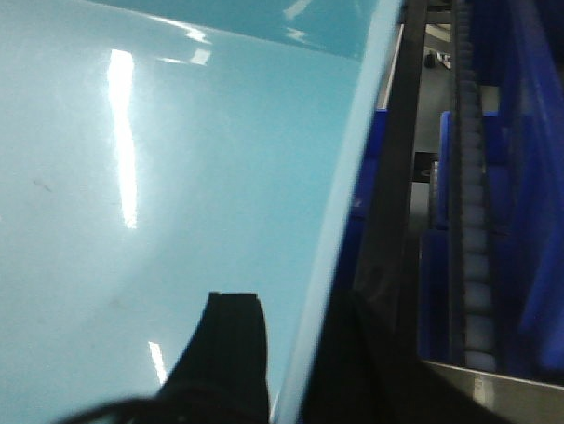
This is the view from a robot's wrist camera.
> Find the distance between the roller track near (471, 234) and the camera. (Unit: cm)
The roller track near (471, 234) sits about 47.9cm away.
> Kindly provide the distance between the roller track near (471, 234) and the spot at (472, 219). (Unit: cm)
approx 2.2cm
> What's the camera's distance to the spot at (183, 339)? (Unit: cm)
I'd say 18.1cm.
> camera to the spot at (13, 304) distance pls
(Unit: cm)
It's roughly 18.7cm from the lens.
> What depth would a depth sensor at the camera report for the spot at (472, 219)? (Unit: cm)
49.3cm, roughly.
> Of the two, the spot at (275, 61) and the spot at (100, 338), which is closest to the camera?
The spot at (100, 338) is nearer.
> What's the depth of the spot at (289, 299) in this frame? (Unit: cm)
Roughly 18.9cm.
